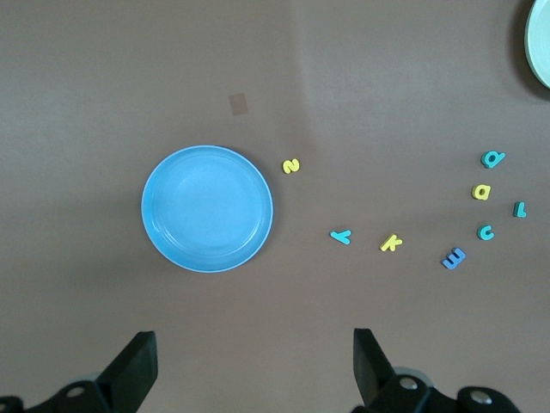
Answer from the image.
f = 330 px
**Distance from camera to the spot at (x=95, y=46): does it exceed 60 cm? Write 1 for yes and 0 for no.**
0

